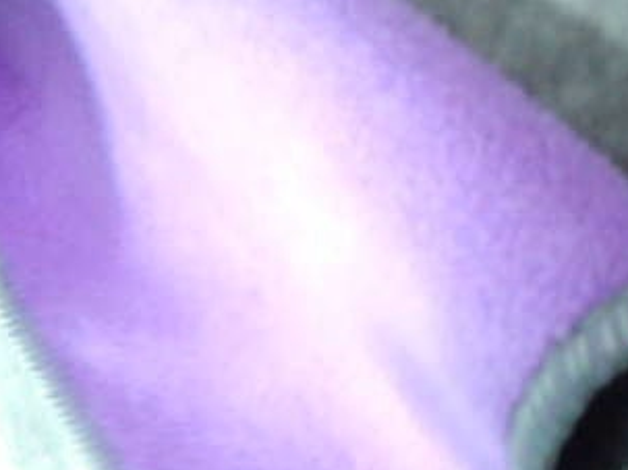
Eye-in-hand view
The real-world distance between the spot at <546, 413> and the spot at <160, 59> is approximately 4.1 inches.
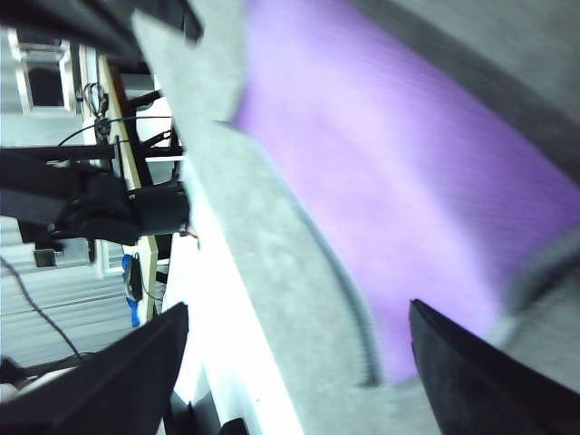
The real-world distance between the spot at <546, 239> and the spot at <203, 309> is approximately 17.8 inches.
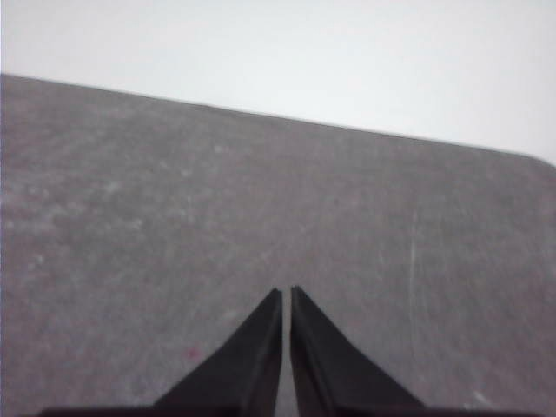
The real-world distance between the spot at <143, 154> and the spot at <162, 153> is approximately 0.9 inches.
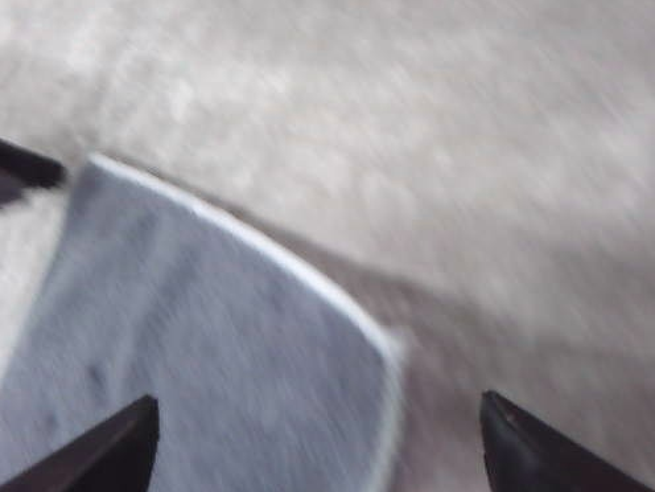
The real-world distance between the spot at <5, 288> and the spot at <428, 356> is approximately 10.3 inches.
